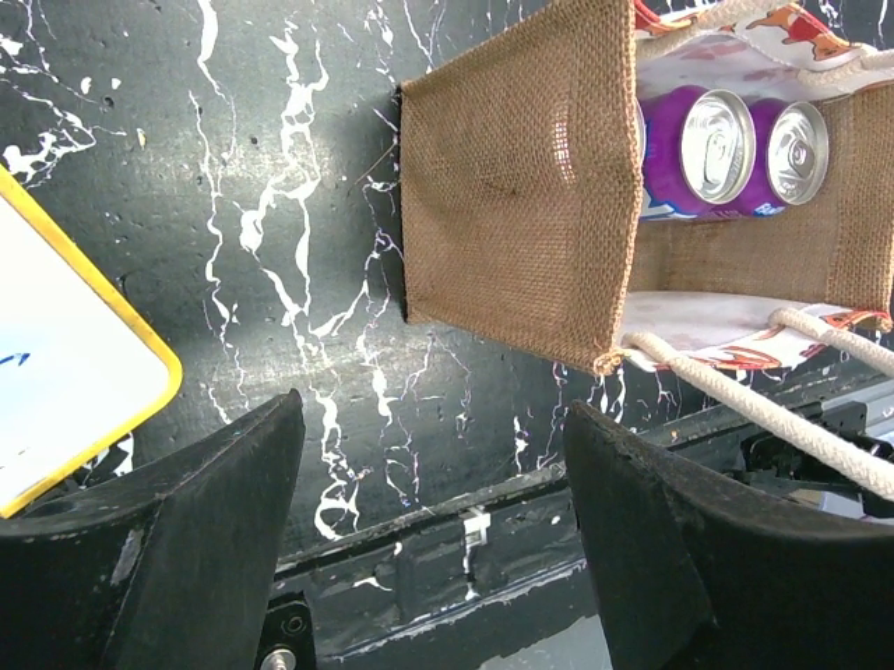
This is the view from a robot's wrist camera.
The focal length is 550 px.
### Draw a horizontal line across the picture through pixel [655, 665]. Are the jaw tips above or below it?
Above.

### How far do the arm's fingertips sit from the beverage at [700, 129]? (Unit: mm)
Approximately 205 mm.

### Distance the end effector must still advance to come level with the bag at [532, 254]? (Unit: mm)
Approximately 92 mm.

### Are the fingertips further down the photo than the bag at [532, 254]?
Yes.

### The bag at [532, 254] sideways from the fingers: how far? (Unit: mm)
Right: 41 mm.

